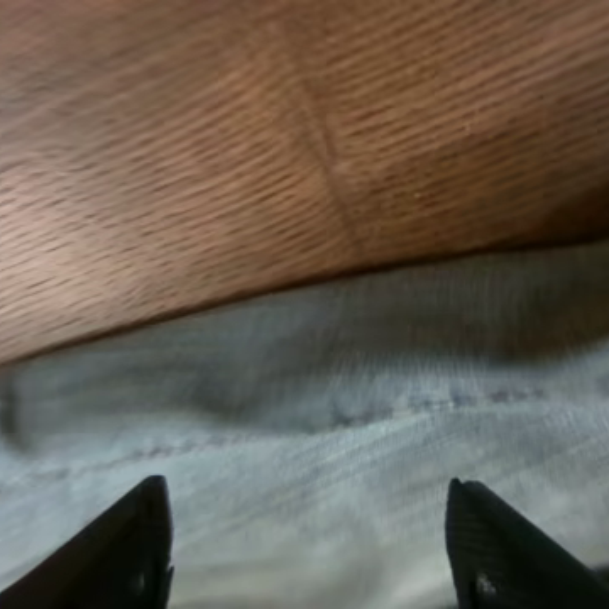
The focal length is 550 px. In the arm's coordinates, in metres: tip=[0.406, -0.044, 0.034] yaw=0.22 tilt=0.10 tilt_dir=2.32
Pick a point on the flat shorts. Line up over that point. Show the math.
Flat shorts: pixel (344, 406)
Going straight down, the gripper lands at: (330, 388)
Offset right in the image: about 0.003 m
Offset up in the image: about -0.005 m
Image right, in the arm's axes = (cos(yaw), sin(yaw)) = (cos(0.22), sin(0.22)) = (0.976, 0.218)
Image up, in the arm's axes = (-sin(yaw), cos(yaw)) = (-0.218, 0.976)
Move = offset right * image right + offset up * image up = 0.003 * (0.976, 0.218) + (-0.005) * (-0.218, 0.976) = (0.004, -0.004) m
Goal = tip + move = (0.406, -0.044) + (0.004, -0.004) = (0.410, -0.048) m
Length of the move = sqrt(0.004^2 + (-0.004)^2) = 0.006 m
Lined up already (within 0.02 m)? 0.006 < 0.02, so yes
